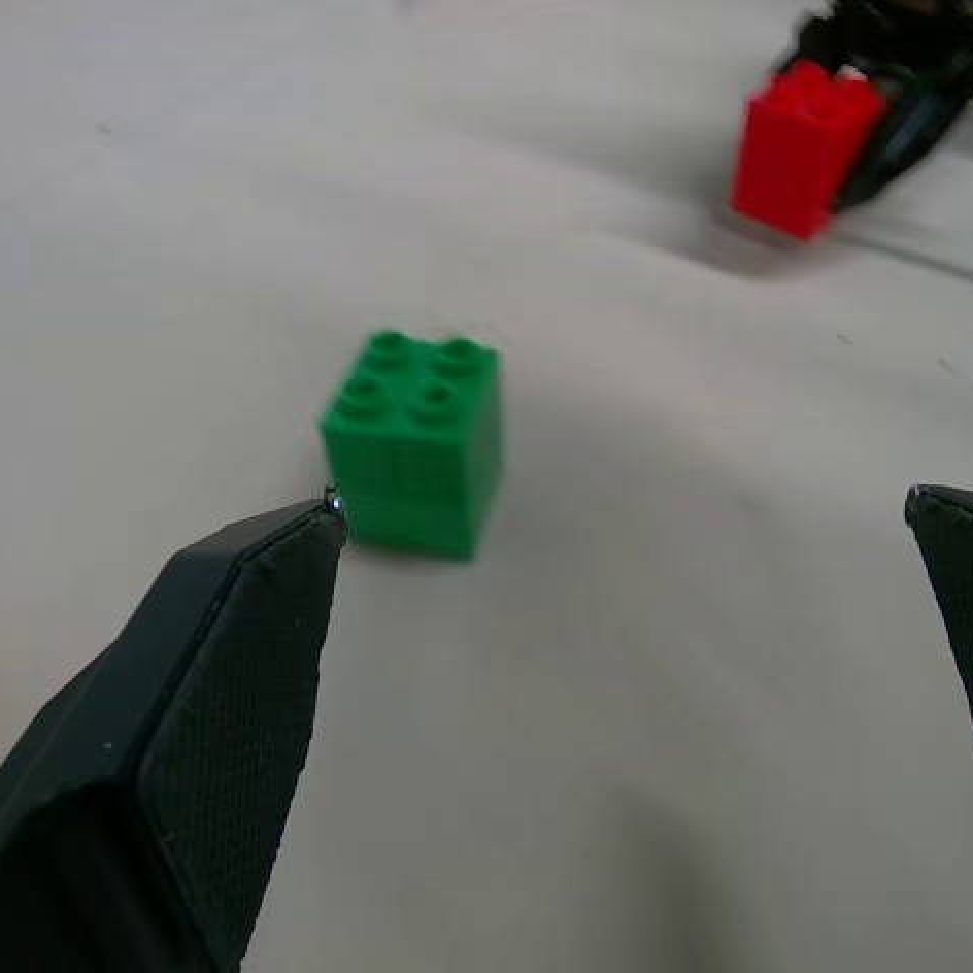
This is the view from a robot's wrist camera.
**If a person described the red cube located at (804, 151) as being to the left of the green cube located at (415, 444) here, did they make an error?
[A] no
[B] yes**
[B]

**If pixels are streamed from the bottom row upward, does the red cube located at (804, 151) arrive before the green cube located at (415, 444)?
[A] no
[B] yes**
[A]

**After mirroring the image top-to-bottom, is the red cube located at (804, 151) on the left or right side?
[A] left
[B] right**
[B]

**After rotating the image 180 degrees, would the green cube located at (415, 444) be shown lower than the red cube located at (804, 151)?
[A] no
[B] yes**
[A]

